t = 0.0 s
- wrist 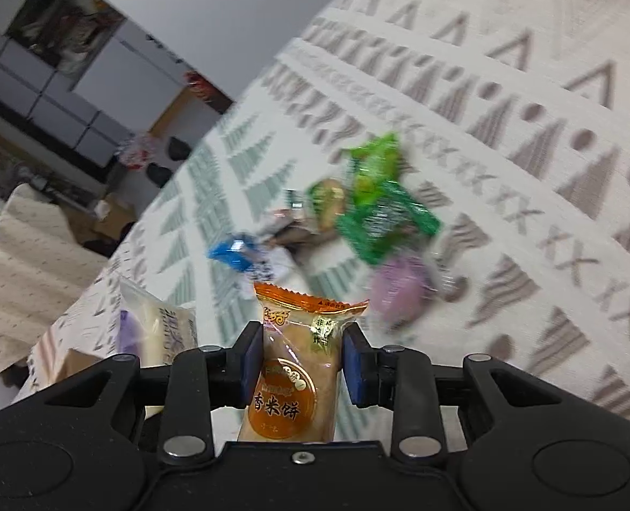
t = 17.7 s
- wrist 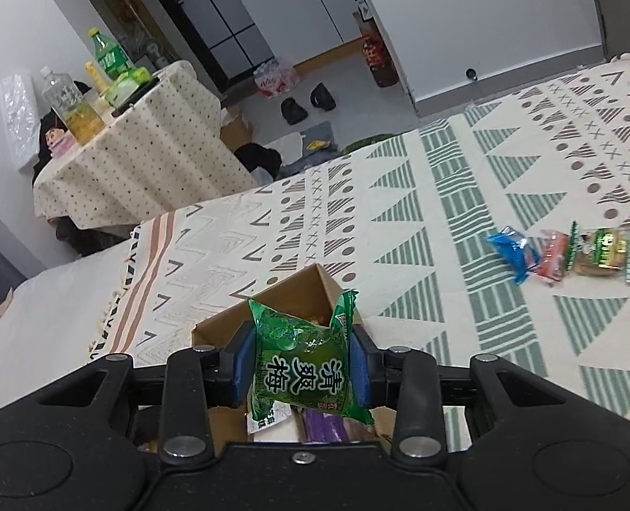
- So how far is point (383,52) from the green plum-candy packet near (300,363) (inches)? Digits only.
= 74.6
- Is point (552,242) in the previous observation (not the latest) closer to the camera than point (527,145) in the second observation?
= yes
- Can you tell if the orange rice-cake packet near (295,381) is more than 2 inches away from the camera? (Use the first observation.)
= yes
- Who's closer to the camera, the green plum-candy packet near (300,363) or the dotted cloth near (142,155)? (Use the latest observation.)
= green plum-candy packet
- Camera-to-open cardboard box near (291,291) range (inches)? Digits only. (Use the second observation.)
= 15.4
